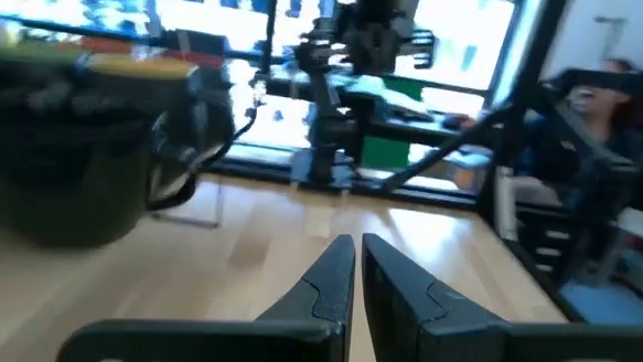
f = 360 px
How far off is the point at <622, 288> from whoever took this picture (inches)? I'd say 79.7 in.
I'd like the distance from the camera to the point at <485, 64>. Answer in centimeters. Its depth is about 329.0 cm.
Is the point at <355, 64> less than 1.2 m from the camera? yes
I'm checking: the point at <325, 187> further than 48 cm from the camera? yes
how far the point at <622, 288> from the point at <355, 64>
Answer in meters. ~2.399 m
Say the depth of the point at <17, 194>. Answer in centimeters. I'd say 24.3 cm.
